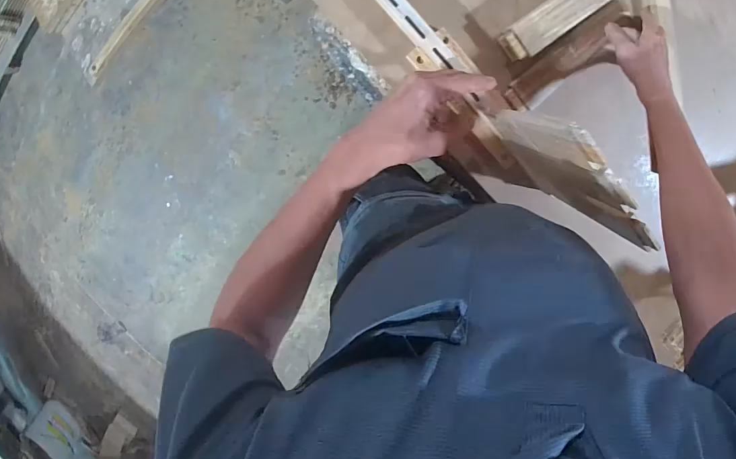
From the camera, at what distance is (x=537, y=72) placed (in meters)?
0.486

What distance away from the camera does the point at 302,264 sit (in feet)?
1.324

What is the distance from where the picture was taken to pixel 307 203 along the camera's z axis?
389 millimetres

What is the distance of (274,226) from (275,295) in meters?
0.066

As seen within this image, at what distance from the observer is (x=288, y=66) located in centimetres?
125.6

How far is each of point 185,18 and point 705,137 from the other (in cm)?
146.7

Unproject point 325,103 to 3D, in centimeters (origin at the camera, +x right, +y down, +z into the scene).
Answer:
(-14.5, -38.2, 125.3)

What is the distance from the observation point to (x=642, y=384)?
0.208 m

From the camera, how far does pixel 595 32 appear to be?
459 mm

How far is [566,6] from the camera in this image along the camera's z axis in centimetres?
42.4

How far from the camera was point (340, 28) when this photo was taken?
487 millimetres

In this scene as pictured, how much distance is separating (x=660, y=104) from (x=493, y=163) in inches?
9.24

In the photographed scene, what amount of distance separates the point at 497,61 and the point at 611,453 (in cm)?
46.9

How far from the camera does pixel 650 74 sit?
37.6 cm

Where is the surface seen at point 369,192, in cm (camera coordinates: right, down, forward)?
(0.3, -5.2, 59.8)

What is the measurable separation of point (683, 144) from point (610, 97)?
0.187m

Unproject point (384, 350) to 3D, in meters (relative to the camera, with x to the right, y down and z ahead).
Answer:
(0.007, 0.075, 0.250)
